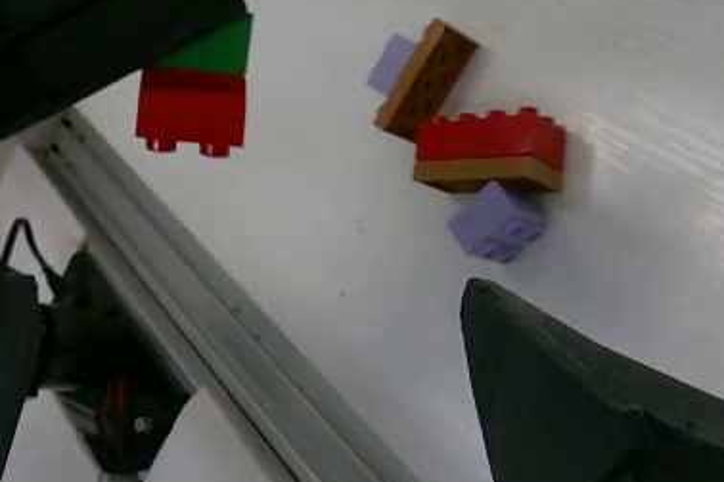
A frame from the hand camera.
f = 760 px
If my eyes are on the red lego at 489,140 and I'm where the camera is, should I glance left or right to spot the metal rail at 282,396?
Left
If the photo were read like a map with north at the top, which of the red lego at 489,140 or the metal rail at 282,396 would be further south?
The metal rail
If the metal rail at 282,396 were exchanged with the thin brown-orange lego at 428,79, would the metal rail at 282,396 have to travel leftward in the camera's view?
No
If the red lego at 489,140 were slid sideways to the nearer side edge of the photo, which edge would it reach, right or left?
Right
